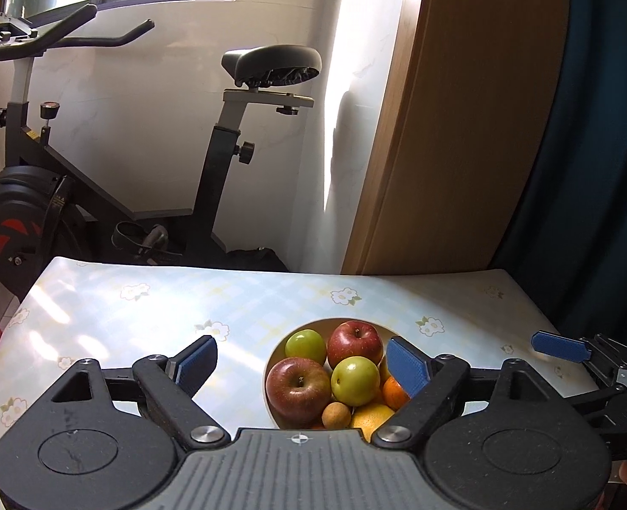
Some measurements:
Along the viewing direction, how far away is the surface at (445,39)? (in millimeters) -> 326 millimeters
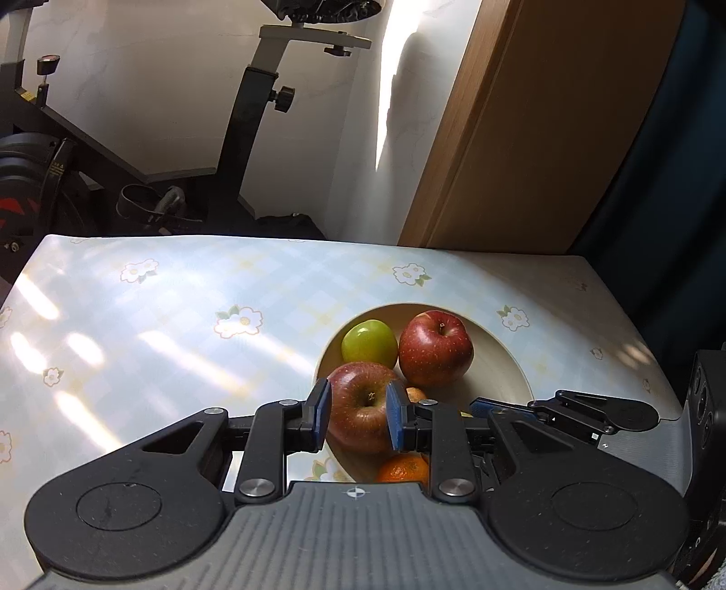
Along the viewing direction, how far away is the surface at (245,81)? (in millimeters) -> 473 millimeters
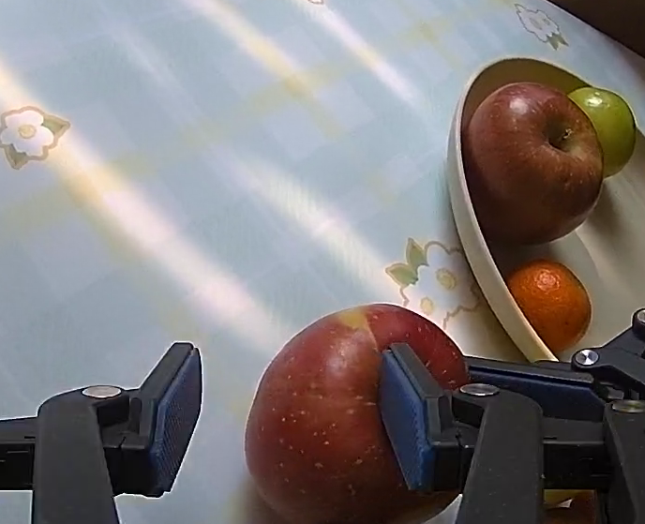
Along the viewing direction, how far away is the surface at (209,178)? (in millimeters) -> 232 millimeters
